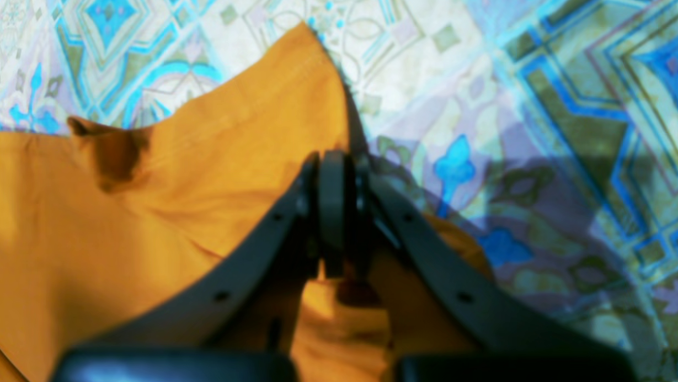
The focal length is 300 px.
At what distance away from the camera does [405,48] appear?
0.102 metres

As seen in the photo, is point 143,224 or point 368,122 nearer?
point 368,122

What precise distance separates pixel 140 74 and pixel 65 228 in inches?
4.31

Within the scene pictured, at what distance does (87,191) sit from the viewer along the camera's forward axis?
16.6 cm

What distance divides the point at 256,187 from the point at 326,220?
2.21 inches

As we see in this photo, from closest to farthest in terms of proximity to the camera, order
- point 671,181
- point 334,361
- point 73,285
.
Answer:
1. point 671,181
2. point 334,361
3. point 73,285

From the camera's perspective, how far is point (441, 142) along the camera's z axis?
0.332 feet

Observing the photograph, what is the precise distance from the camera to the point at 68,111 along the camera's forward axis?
6.45 inches

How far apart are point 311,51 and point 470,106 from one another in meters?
0.059

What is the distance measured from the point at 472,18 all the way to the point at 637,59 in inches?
1.79

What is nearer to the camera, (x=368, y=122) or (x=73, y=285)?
(x=368, y=122)

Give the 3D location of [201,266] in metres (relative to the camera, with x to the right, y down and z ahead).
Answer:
(-0.065, 0.036, 0.142)

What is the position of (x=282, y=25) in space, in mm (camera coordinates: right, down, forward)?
(-22, -64, 116)

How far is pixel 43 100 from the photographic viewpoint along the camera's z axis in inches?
6.69

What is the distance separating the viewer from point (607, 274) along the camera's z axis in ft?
0.296

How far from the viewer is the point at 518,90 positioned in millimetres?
92

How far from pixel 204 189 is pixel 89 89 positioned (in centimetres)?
8.8

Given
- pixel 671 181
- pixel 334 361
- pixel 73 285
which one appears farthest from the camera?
pixel 73 285

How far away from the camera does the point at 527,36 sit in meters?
0.089

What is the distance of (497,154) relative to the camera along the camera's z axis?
9.6cm

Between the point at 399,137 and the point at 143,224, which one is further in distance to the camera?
the point at 143,224

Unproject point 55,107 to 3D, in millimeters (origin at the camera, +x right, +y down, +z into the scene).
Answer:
(-158, -46, 167)

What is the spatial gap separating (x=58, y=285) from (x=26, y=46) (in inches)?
5.64
